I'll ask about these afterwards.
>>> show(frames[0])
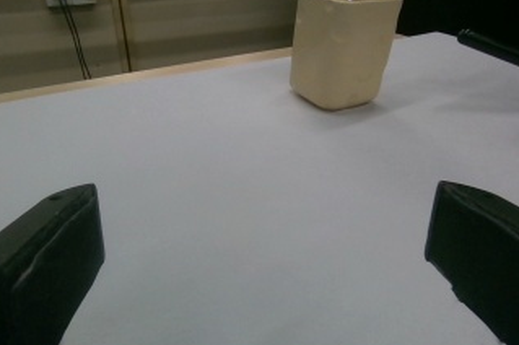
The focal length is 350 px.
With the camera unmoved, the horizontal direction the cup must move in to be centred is left.
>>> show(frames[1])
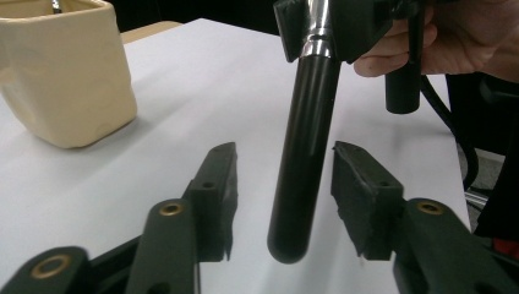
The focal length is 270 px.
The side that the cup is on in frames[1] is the left.
